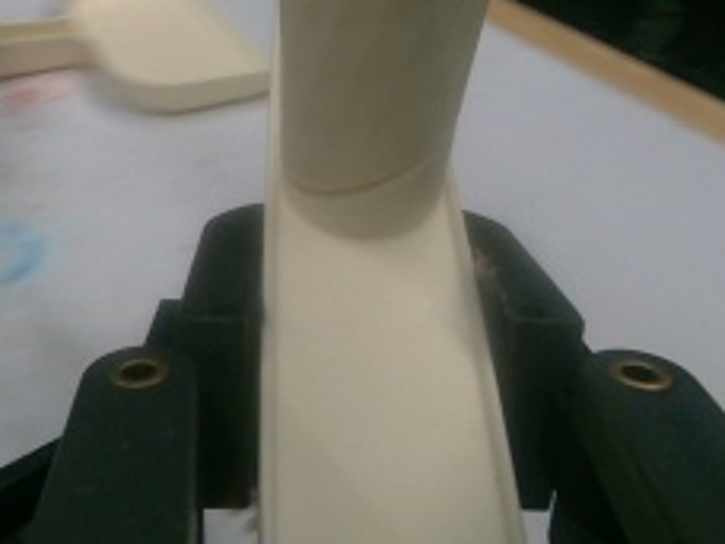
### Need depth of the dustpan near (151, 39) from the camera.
16.5 in

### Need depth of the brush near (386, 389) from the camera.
3.2 in

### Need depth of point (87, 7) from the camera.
17.3 in

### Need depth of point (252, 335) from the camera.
3.2 in

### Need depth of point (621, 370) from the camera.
3.0 in

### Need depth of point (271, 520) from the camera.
2.8 in

